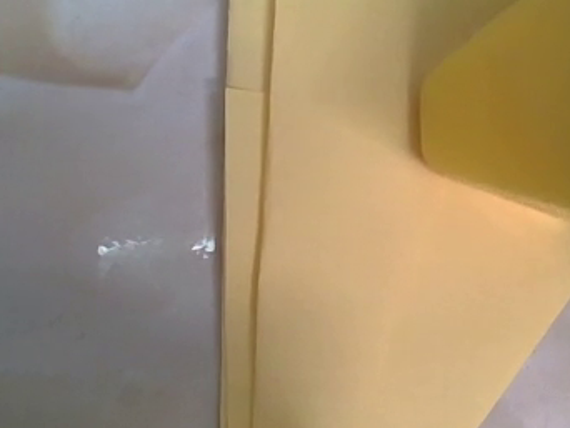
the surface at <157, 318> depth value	8.5 centimetres
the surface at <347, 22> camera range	9.8 centimetres
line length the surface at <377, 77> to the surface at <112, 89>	3.9 centimetres
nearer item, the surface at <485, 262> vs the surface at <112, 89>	the surface at <112, 89>
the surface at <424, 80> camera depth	10.1 centimetres
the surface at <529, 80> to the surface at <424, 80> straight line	2.8 centimetres
